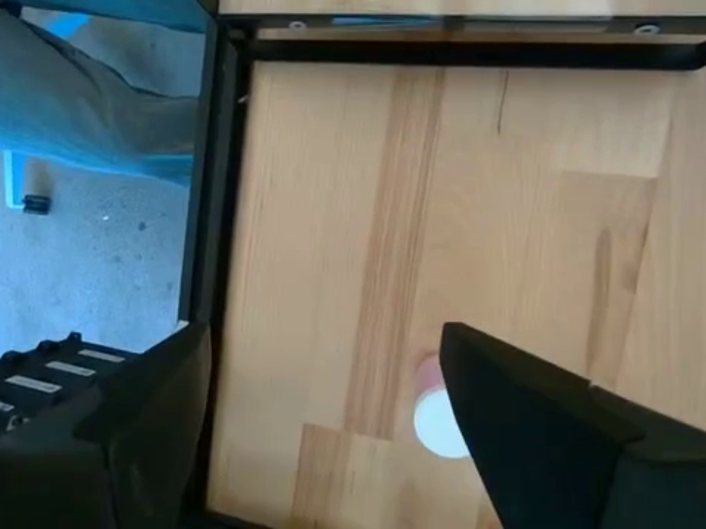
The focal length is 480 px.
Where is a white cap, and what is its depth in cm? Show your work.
Pixel: (434, 418)
Edges: (425, 394), (448, 458)
Size in the image = √((448 − 425)² + (458 − 394)²) = 68 px
True size ≈ 2.5 cm
Distance from the camera = focal length × true size / size in the image = 480 × 2.5 / 68 = 17.6 cm
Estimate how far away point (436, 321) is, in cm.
23.8
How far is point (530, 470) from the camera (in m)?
0.075
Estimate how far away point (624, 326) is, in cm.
21.4
